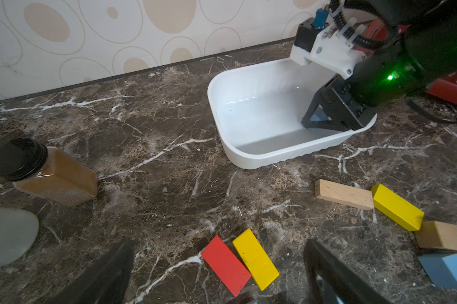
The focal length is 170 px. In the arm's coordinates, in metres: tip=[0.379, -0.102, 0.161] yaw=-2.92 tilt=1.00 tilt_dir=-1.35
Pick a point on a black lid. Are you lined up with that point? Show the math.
Black lid: pixel (17, 159)
Spot straight below the gripper: (219, 253)
Offset right in the image ≈ -0.203 m
Offset up in the image ≈ 0.076 m
Image right, in the arm's axes = (cos(yaw), sin(yaw)) = (cos(-2.92), sin(-2.92)) = (-0.976, -0.220)
Image up, in the arm's axes = (-sin(yaw), cos(yaw)) = (0.220, -0.976)
Move = offset right · image right + offset up · image up = -0.203 · (-0.976, -0.220) + 0.076 · (0.220, -0.976) = (0.215, -0.030) m
Target = tip + move = (0.379, -0.102) + (0.215, -0.030) = (0.594, -0.132) m
Length of the move = √(0.215² + (-0.030)²) = 0.217 m
Lined up (within 0.02 m)? 0.217 ≥ 0.02, so no
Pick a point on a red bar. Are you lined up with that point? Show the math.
Red bar: pixel (226, 265)
Spot straight below the gripper: (219, 253)
Offset right in the image ≈ 0.009 m
Offset up in the image ≈ -0.011 m
Image right, in the arm's axes = (cos(yaw), sin(yaw)) = (cos(-2.92), sin(-2.92)) = (-0.976, -0.220)
Image up, in the arm's axes = (-sin(yaw), cos(yaw)) = (0.220, -0.976)
Move = offset right · image right + offset up · image up = 0.009 · (-0.976, -0.220) + (-0.011) · (0.220, -0.976) = (-0.011, 0.009) m
Target = tip + move = (0.379, -0.102) + (-0.011, 0.009) = (0.368, -0.093) m
Length of the move = √((-0.011)² + 0.009²) = 0.014 m
Lined up (within 0.02 m)? 0.014 < 0.02, so yes
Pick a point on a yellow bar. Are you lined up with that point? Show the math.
Yellow bar: pixel (255, 259)
Spot straight below the gripper: (219, 253)
Offset right in the image ≈ 0.045 m
Offset up in the image ≈ -0.005 m
Image right, in the arm's axes = (cos(yaw), sin(yaw)) = (cos(-2.92), sin(-2.92)) = (-0.976, -0.220)
Image up, in the arm's axes = (-sin(yaw), cos(yaw)) = (0.220, -0.976)
Move = offset right · image right + offset up · image up = 0.045 · (-0.976, -0.220) + (-0.005) · (0.220, -0.976) = (-0.045, -0.005) m
Target = tip + move = (0.379, -0.102) + (-0.045, -0.005) = (0.334, -0.107) m
Length of the move = √((-0.045)² + (-0.005)²) = 0.045 m
Lined up (within 0.02 m)? 0.045 ≥ 0.02, so no
